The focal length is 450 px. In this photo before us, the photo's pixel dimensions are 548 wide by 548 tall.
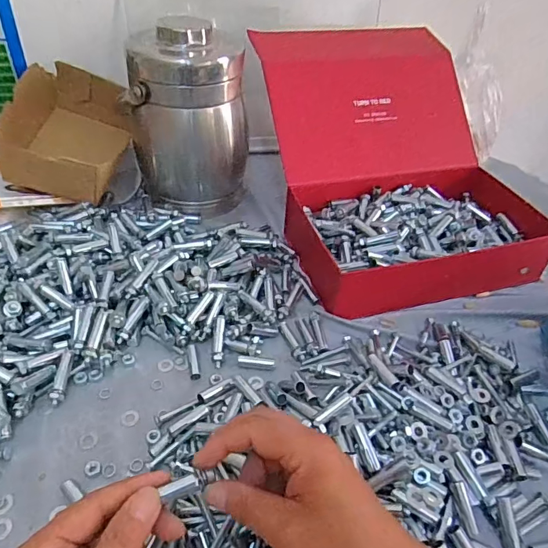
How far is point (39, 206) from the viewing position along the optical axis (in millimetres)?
619

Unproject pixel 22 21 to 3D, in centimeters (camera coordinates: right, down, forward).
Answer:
(-35.4, -35.4, 65.0)

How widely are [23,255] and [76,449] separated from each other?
0.799ft

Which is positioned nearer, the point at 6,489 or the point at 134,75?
the point at 6,489

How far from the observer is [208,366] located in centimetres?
46.6

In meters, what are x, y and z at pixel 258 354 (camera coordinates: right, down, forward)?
(-0.016, 0.085, 0.474)

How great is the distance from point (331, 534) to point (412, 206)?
44.7cm

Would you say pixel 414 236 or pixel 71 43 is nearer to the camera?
pixel 414 236

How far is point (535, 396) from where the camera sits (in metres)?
0.462

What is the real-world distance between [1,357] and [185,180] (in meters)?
0.332

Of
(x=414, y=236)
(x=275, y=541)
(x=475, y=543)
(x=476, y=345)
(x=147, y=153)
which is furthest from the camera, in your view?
(x=147, y=153)

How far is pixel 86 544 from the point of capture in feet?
0.861

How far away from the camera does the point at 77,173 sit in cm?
59.2

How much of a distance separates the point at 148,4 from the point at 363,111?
452 millimetres

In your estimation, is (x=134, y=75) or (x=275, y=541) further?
(x=134, y=75)

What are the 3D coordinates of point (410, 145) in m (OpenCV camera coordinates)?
(0.188, -0.177, 0.633)

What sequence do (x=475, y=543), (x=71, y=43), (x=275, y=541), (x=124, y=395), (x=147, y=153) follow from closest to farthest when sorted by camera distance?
(x=275, y=541)
(x=475, y=543)
(x=124, y=395)
(x=147, y=153)
(x=71, y=43)

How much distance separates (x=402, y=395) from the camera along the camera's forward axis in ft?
1.364

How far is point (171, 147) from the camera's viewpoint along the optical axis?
61.6cm

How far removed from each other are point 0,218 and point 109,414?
34.9 centimetres

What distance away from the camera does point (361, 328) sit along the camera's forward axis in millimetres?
515

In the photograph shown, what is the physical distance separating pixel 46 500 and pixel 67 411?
84mm

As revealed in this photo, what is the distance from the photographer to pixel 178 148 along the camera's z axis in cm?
61.9
